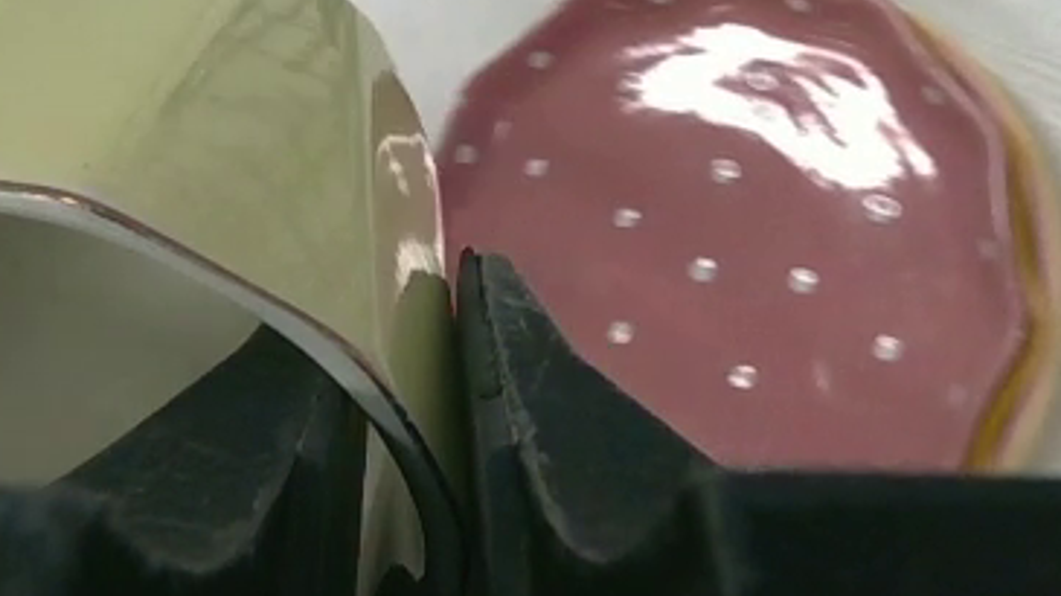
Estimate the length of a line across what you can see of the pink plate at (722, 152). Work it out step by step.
Physical span ≈ 18.1 cm
Edges: (543, 24), (1002, 391)
Span in the image = √((1002 - 543)² + (391 - 24)²) = 588 px
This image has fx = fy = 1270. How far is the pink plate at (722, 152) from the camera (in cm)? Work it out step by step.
Distance from the camera = focal length · physical span / span in the image = 1270 · 18.1 / 588 = 39.1 cm
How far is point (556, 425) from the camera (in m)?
0.090
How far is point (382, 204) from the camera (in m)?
0.126
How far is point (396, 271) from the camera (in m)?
0.117
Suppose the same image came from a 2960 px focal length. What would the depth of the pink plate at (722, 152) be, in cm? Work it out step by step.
Distance from the camera = focal length · physical span / span in the image = 2960 · 18.1 / 588 = 91.1 cm
